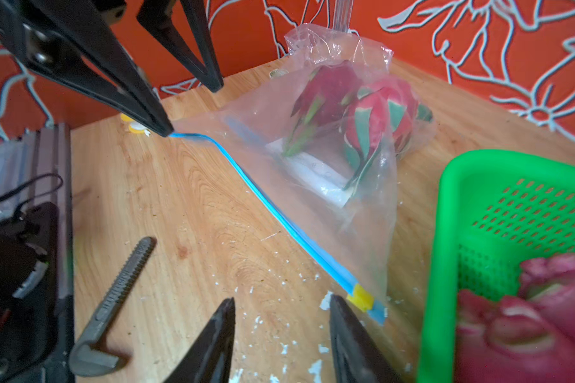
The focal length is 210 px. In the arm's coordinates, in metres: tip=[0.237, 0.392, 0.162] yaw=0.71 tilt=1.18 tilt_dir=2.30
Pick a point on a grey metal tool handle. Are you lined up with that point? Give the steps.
Grey metal tool handle: at (103, 314)
Spot straight below the gripper: (291, 349)
Gap right in the image ≈ -0.190 m
Gap up in the image ≈ 0.025 m
Image right, in the arm's axes = (cos(yaw), sin(yaw)) = (cos(0.71), sin(0.71)) = (0.758, 0.652)
Image up, in the arm's axes = (-sin(yaw), cos(yaw)) = (-0.652, 0.758)
Move = gap right · image right + gap up · image up = -0.190 · (0.758, 0.652) + 0.025 · (-0.652, 0.758) = (-0.160, -0.105) m
Target = tip + move = (0.237, 0.392) + (-0.160, -0.105) = (0.077, 0.287) m
Length of the move = √((-0.160)² + (-0.105)²) = 0.191 m
Lined up (within 0.02 m)? 0.191 ≥ 0.02, so no
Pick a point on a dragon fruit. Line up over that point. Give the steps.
Dragon fruit: at (510, 347)
Spot straight below the gripper: (291, 349)
Gap right in the image ≈ 0.129 m
Gap up in the image ≈ -0.007 m
Image right, in the arm's axes = (cos(yaw), sin(yaw)) = (cos(0.71), sin(0.71)) = (0.758, 0.652)
Image up, in the arm's axes = (-sin(yaw), cos(yaw)) = (-0.652, 0.758)
Move = gap right · image right + gap up · image up = 0.129 · (0.758, 0.652) + (-0.007) · (-0.652, 0.758) = (0.102, 0.079) m
Target = tip + move = (0.237, 0.392) + (0.102, 0.079) = (0.339, 0.471) m
Length of the move = √(0.102² + 0.079²) = 0.129 m
Lined up already (within 0.02 m)? 0.129 ≥ 0.02, so no
